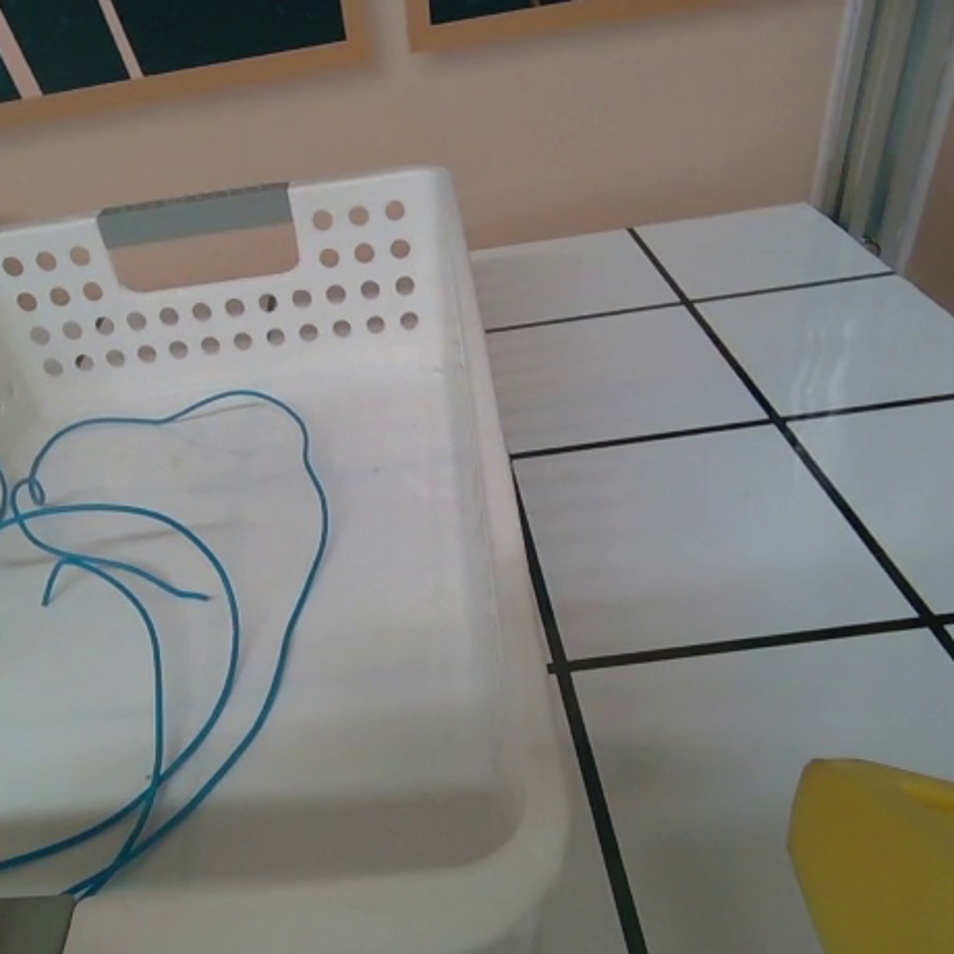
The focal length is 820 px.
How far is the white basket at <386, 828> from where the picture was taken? Its depth is about 0.19 m.
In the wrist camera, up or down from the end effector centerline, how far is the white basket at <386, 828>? Jog 0.08 m down.
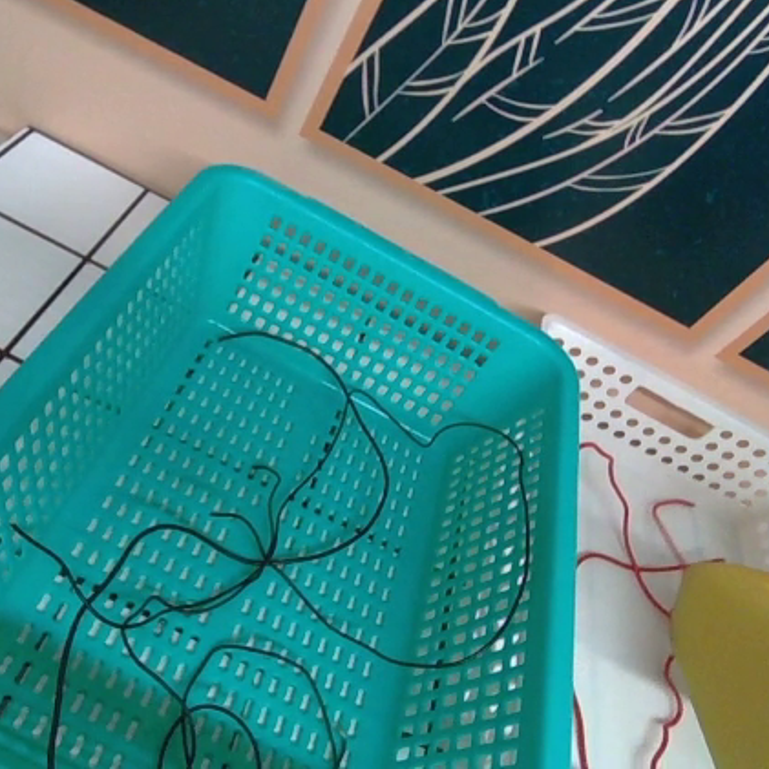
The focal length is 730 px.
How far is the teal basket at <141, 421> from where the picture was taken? Its depth is about 0.42 m.
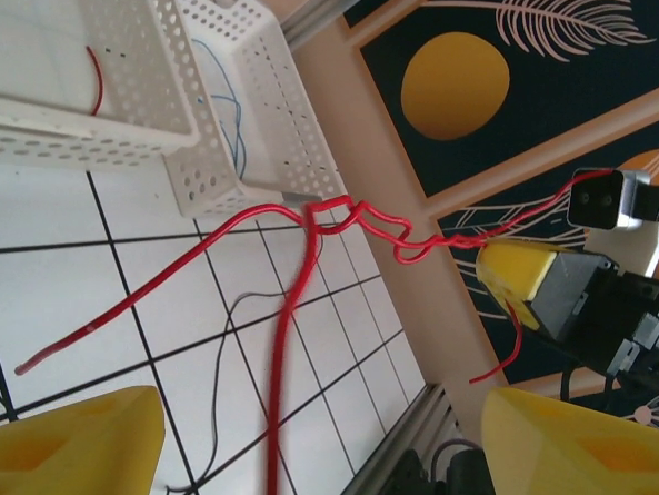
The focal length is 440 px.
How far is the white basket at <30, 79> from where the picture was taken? Its depth is about 0.34 m.
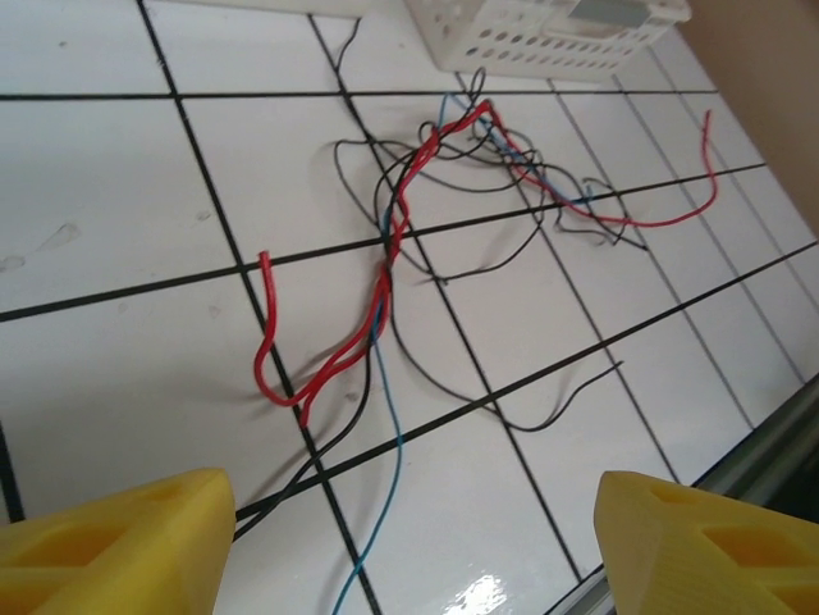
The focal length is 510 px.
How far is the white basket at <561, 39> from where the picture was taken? Its depth is about 0.36 m.
